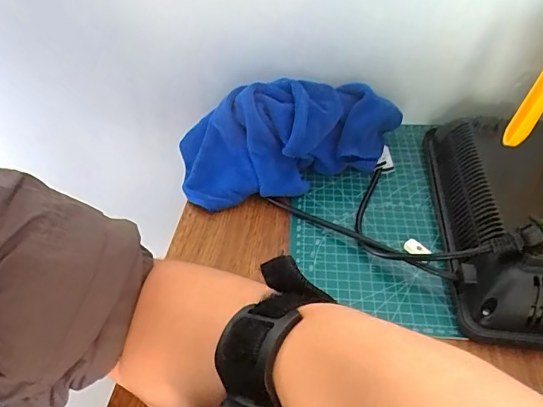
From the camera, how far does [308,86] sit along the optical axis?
1.563 feet

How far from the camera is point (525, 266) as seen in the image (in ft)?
1.099

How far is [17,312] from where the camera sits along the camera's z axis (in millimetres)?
222

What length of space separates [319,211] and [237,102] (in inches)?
5.40

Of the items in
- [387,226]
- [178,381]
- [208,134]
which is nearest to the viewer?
[178,381]

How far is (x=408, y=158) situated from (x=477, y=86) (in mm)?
124

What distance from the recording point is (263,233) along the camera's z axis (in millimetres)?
429

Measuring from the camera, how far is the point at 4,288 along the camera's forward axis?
22.1cm

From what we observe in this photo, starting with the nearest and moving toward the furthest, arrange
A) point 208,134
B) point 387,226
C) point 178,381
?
point 178,381
point 387,226
point 208,134

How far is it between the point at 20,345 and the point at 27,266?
3.9cm

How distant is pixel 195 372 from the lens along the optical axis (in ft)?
0.686

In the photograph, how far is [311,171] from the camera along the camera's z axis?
1.619 feet

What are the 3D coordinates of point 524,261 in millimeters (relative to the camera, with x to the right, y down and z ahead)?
(189, 43, 335)

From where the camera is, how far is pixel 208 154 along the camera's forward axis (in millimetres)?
489

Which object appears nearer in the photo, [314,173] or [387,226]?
[387,226]

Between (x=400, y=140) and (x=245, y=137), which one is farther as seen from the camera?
(x=400, y=140)

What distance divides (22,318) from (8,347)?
0.62 inches

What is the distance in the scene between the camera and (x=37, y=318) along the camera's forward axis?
0.737 ft

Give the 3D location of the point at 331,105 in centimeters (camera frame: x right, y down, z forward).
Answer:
(6.2, -10.2, 46.9)

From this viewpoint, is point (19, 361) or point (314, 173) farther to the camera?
point (314, 173)

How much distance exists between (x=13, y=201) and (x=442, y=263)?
30.7 cm

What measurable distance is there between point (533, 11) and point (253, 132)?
273 millimetres

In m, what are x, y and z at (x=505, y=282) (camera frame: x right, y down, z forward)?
(0.179, 0.061, 0.343)
